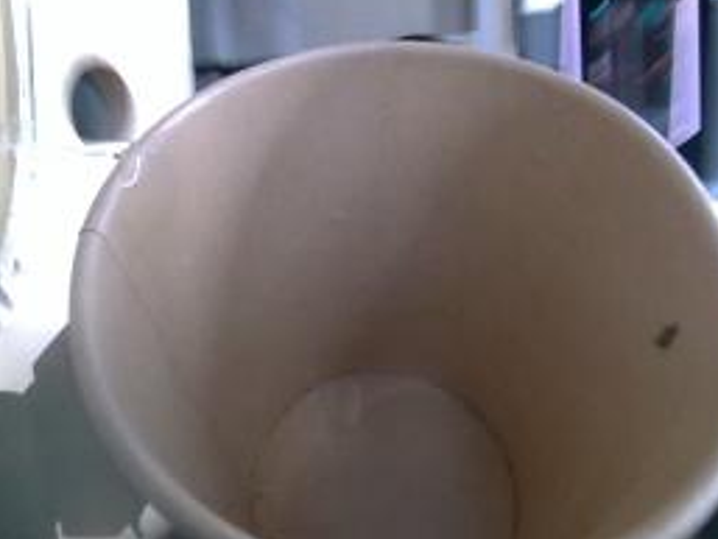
Question: The point at [588, 261] is it farther from camera than the point at [71, 23]?
1: No
2: Yes
Answer: 1

Question: Which would the camera see as farther away: the point at [23, 423] or the point at [88, 143]?
1: the point at [23, 423]
2: the point at [88, 143]
Answer: 2

Question: how far is the point at [88, 143] from the point at [71, 23] in real life
1: 0.060 metres
2: 0.089 metres
Answer: 1

Question: What's the spatial distance between the point at [588, 261] and the point at [414, 93]?
1: 0.036 metres
2: 0.007 metres
3: 0.012 metres
4: 0.021 metres
Answer: 1

Question: Depth check: is the point at [414, 93] in front of the point at [88, 93] from the camera's point of view?
1: Yes
2: No
Answer: 1

